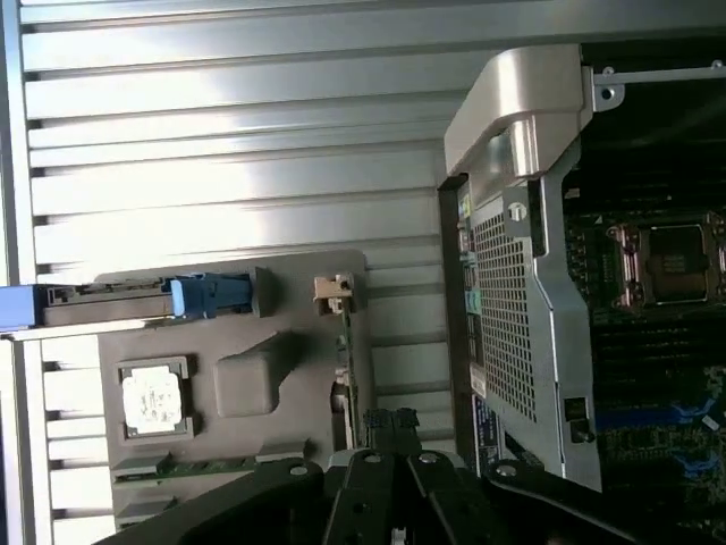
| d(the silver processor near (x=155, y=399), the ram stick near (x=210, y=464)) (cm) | 6.7 |
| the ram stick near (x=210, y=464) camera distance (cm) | 34.8 |
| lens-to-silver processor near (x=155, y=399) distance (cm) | 33.6 |
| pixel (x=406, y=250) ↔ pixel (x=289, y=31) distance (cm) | 20.4 |
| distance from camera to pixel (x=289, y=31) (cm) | 36.4 |
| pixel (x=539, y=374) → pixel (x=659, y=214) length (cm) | 22.5 |
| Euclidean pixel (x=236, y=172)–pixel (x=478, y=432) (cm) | 28.2 |
